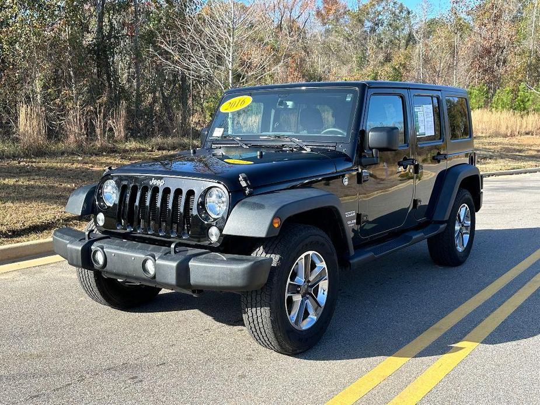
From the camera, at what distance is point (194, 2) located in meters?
18.1

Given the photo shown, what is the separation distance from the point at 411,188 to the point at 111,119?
11.8 m

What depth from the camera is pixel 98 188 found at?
449cm

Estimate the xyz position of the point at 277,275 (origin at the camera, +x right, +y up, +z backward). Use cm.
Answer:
(5, -47, -378)

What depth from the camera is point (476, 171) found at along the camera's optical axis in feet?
21.5

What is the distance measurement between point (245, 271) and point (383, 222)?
2.04 m

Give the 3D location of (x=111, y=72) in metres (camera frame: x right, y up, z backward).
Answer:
(-4.57, 3.76, -16.81)

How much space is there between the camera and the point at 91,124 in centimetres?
1564

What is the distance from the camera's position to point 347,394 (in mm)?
3465

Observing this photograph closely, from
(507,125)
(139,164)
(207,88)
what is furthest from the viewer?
(507,125)

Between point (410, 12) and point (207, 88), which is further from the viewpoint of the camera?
point (410, 12)

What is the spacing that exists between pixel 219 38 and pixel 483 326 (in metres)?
12.6

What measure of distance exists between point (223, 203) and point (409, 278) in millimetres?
2851

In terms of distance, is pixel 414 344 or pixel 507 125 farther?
pixel 507 125

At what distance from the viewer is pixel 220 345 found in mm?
4195

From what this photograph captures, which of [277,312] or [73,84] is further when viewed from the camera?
[73,84]

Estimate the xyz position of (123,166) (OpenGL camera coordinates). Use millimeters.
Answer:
(-1132, 277, -4508)

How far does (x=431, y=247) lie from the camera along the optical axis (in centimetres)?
628

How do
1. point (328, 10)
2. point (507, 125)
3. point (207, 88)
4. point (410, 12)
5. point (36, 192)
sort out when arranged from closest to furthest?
point (36, 192) → point (207, 88) → point (507, 125) → point (328, 10) → point (410, 12)

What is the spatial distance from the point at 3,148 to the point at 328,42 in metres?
32.8

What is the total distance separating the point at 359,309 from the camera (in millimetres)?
5008

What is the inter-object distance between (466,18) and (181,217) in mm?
33456

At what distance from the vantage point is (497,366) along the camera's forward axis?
12.7 feet
